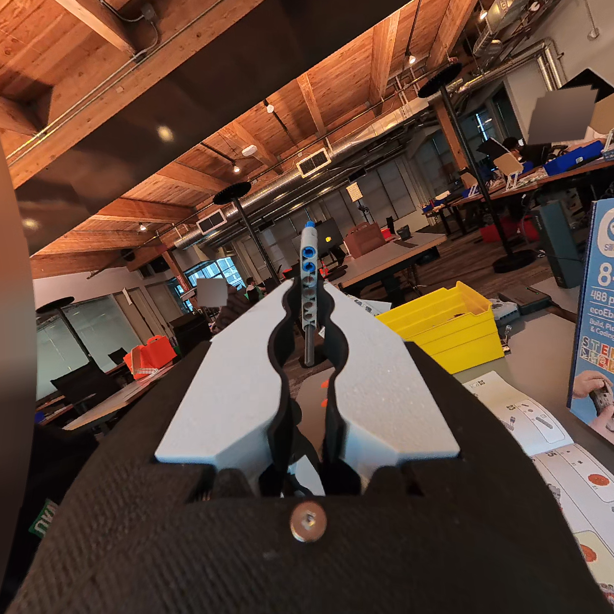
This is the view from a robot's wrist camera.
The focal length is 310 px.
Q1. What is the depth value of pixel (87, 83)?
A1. Around 285.1 cm

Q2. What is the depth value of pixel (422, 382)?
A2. Around 8.0 cm

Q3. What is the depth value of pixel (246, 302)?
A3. Around 364.3 cm

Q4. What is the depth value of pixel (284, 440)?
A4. Around 7.5 cm

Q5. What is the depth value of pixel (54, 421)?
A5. Around 348.6 cm

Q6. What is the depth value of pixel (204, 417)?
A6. Around 7.2 cm

